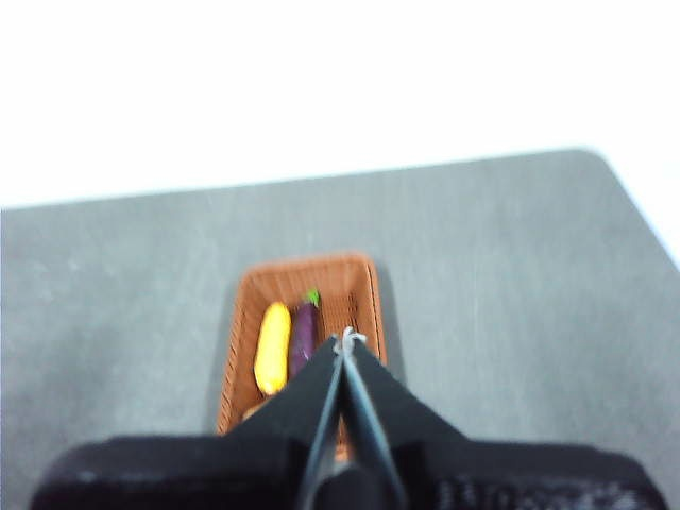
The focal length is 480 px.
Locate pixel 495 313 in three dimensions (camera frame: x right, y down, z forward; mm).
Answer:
(202, 83, 659)

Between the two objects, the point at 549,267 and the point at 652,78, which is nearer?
the point at 549,267

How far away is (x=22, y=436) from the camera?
0.603 m

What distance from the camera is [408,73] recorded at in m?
0.784

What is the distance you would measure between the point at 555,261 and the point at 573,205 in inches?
5.38

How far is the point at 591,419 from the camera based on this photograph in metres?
0.544

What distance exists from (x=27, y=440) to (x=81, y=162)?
514mm

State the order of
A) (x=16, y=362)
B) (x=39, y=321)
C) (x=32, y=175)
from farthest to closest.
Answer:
(x=32, y=175), (x=39, y=321), (x=16, y=362)

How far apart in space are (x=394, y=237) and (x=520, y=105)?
31.9 cm

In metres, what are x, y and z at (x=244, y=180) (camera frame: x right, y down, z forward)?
(-0.202, -0.143, 0.933)

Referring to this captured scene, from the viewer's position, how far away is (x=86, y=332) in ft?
2.324

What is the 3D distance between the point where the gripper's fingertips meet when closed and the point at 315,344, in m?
0.479

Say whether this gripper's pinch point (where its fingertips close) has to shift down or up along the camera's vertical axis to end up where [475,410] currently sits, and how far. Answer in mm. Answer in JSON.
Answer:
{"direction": "down", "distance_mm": 159}

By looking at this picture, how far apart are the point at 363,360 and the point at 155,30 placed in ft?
2.569

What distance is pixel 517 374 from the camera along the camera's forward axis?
592 millimetres

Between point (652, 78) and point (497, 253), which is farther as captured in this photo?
point (652, 78)

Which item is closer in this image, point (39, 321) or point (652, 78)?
point (39, 321)

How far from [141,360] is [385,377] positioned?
64.5cm

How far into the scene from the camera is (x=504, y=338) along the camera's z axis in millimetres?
630

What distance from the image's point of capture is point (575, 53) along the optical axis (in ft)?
2.503

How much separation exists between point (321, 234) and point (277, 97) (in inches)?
9.59

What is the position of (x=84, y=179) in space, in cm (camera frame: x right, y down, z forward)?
(-50.7, -14.3, 92.6)

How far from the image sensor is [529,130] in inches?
33.94

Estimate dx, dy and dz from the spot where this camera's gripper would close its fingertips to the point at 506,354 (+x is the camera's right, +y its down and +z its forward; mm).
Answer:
(201, 103, 479)

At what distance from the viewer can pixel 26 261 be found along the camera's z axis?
2.729 ft

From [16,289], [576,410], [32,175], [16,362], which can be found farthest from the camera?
[32,175]

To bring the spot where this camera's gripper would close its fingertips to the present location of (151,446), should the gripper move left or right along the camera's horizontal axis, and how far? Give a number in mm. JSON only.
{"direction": "left", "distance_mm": 23}
